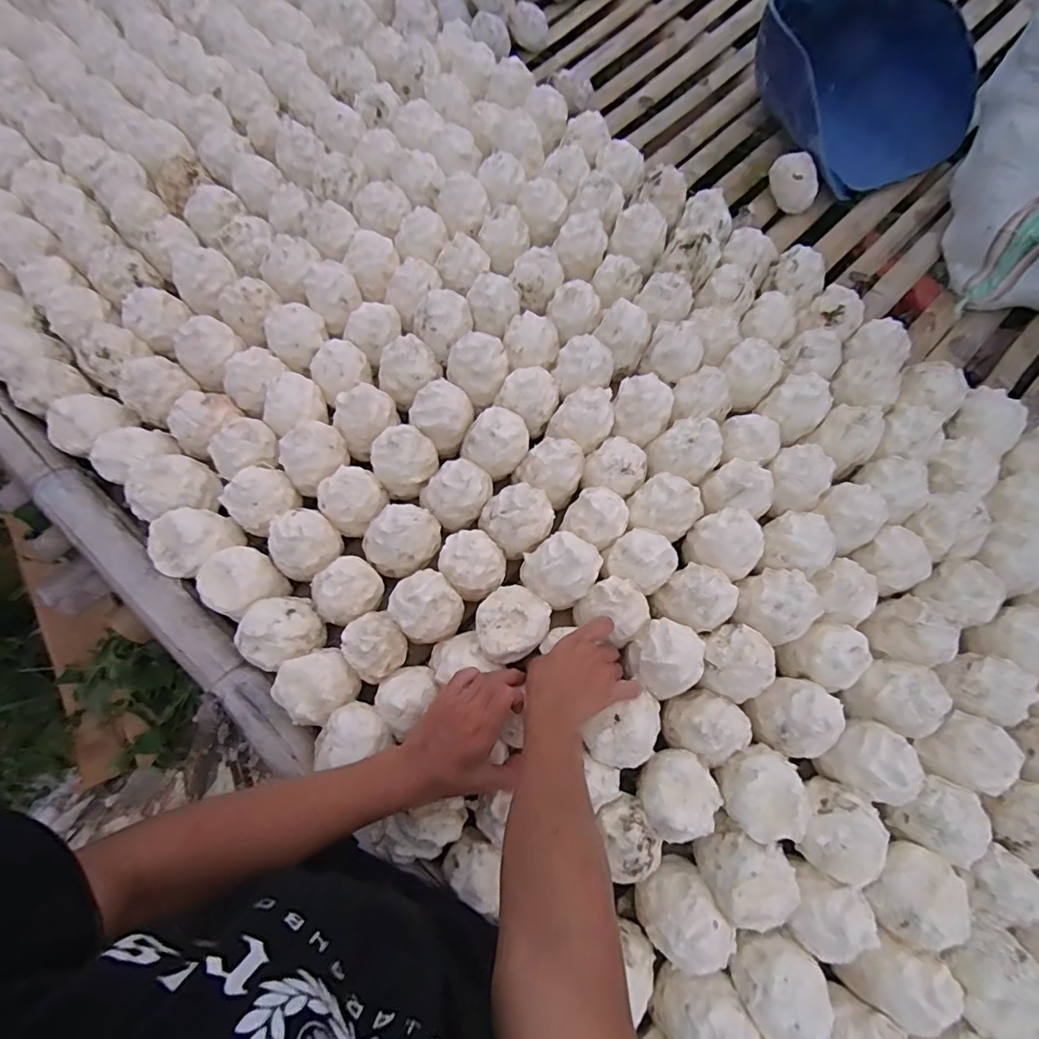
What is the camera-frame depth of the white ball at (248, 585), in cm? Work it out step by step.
Opposite edges: (201, 600), (272, 563)
Physical size parallel to the image plane ≈ 10.4 cm
Size in the image = √((272 - 201)² + (600 - 563)²) = 80 px
Focal length ≈ 520 px
Depth = focal length · physical size / size in the image = 520 · 10.4 / 80 = 67.6 cm
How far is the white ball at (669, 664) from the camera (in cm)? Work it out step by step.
Opposite edges: (640, 631), (695, 685)
Physical size parallel to the image plane ≈ 9.0 cm
Size in the image = √((695 - 640)² + (685 - 631)²) = 77 px
Depth = focal length · physical size / size in the image = 520 · 9.0 / 77 = 60.8 cm
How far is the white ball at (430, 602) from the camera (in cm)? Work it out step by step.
Opposite edges: (403, 578), (450, 636)
Physical size parallel to the image plane ≈ 9.3 cm
Size in the image = √((450 - 403)² + (636 - 578)²) = 75 px
Depth = focal length · physical size / size in the image = 520 · 9.3 / 75 = 64.5 cm
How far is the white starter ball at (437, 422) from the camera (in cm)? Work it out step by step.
Opposite edges: (418, 391), (463, 439)
Physical size parallel to the image plane ≈ 9.0 cm
Size in the image = √((463 - 418)² + (439 - 391)²) = 66 px
Depth = focal length · physical size / size in the image = 520 · 9.0 / 66 = 70.9 cm
